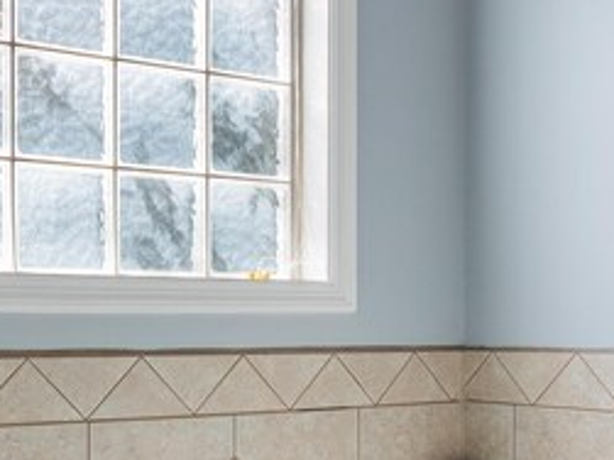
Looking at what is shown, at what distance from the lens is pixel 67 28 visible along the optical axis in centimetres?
226

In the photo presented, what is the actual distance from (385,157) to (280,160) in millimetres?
266

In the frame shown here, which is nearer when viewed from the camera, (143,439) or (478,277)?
(143,439)

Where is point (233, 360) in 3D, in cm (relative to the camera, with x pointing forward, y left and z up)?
(234, 16, -29)

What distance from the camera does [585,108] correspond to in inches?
101

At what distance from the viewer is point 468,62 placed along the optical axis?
9.35ft

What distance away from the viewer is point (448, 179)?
2.80m

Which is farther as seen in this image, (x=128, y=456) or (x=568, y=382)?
(x=568, y=382)

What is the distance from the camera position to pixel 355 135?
2599 mm

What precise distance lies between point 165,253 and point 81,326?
31 cm

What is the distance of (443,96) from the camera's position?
110 inches

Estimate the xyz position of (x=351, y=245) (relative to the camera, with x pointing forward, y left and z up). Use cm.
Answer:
(256, -10, -4)

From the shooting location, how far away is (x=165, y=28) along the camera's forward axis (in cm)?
242

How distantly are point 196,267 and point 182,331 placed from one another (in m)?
0.20

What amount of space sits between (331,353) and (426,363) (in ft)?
1.04

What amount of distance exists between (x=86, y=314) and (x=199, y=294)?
0.87 feet

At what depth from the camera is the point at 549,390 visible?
2.60 meters

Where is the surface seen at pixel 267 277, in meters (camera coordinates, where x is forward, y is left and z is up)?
(2.50, 0.09, -0.11)

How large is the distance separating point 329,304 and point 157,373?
0.48m

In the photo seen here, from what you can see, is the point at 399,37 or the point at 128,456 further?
the point at 399,37

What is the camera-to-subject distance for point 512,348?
106 inches
